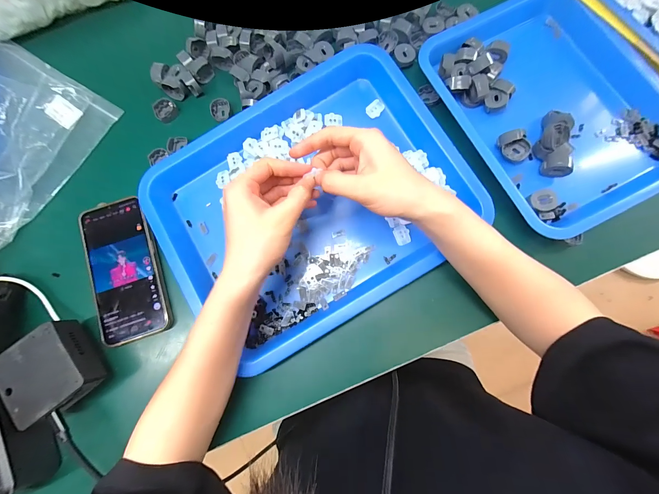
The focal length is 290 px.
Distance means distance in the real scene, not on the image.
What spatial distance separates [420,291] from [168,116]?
38.8 cm

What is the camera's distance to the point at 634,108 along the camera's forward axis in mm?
345

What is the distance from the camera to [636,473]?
163 millimetres

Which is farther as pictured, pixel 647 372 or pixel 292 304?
pixel 292 304

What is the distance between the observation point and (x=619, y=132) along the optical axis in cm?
34.4

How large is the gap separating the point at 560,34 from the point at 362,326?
1.471 feet

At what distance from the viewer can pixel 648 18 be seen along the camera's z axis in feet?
1.187

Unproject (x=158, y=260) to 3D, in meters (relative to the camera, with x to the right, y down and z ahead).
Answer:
(-0.200, 0.016, 0.339)

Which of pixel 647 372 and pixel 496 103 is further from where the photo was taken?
pixel 496 103

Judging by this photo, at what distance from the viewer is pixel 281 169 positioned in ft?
0.857

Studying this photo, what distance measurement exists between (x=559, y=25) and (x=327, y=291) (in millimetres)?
450

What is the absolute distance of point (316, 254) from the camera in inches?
13.01

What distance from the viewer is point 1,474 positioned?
0.868 ft

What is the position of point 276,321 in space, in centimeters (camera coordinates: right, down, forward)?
(-5.9, 8.3, 32.1)

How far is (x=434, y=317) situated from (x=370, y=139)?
0.203m

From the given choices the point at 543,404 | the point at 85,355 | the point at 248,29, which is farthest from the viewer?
the point at 248,29

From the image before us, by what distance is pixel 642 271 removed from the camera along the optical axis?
1034 mm

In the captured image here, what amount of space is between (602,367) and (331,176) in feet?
0.861

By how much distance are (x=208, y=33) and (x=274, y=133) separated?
0.576 ft

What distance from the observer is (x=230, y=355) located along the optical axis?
0.822ft

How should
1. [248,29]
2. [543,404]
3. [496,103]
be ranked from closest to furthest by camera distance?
[543,404] → [496,103] → [248,29]

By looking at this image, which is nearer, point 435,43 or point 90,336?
point 90,336

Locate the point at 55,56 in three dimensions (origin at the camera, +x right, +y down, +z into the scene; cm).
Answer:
(-43.5, -30.2, 45.9)
